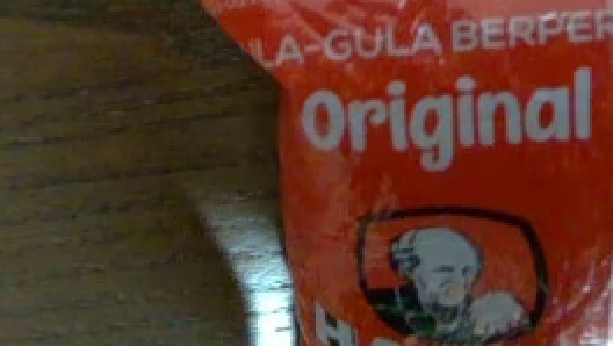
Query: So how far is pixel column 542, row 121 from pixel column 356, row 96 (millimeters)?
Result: Approximately 17mm.
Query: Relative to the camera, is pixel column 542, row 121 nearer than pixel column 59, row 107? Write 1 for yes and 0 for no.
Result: 1
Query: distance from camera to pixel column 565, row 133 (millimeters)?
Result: Approximately 67mm.
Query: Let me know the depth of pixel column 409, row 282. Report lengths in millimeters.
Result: Approximately 73mm.
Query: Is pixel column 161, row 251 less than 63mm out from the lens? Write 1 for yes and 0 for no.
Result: 0
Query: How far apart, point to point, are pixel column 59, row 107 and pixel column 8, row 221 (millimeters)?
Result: Approximately 15mm.
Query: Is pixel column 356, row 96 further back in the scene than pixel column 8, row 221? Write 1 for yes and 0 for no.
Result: 0
